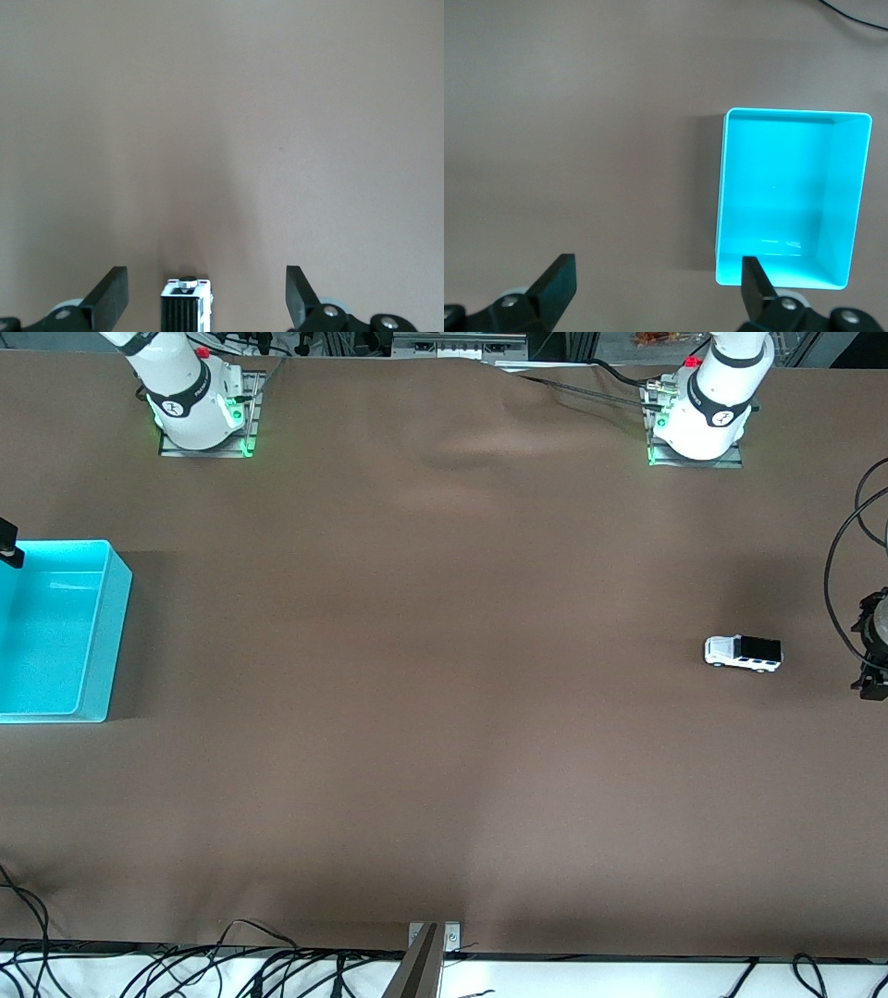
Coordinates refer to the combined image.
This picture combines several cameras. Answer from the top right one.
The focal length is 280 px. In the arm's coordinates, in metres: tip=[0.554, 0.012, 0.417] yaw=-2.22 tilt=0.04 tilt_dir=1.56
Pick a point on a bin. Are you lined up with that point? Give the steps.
Bin: pixel (722, 193)
Going straight down, the gripper lands at: (678, 159)
Offset right in the picture ~ 0.078 m
Offset up in the picture ~ -0.050 m
Picture right, in the arm's axes = (cos(yaw), sin(yaw)) = (cos(-2.22), sin(-2.22)) = (-0.605, -0.797)
Picture up, in the arm's axes = (-sin(yaw), cos(yaw)) = (0.797, -0.605)
Move = offset right * picture right + offset up * picture up = 0.078 * (-0.605, -0.797) + (-0.050) * (0.797, -0.605) = (-0.087, -0.032) m
New position = tip + move = (0.554, 0.012) + (-0.087, -0.032) = (0.467, -0.020) m
Distance to move = sqrt((-0.087)**2 + (-0.032)**2) = 0.093 m
Lined up (within 0.02 m)? 0.093 >= 0.02, so no
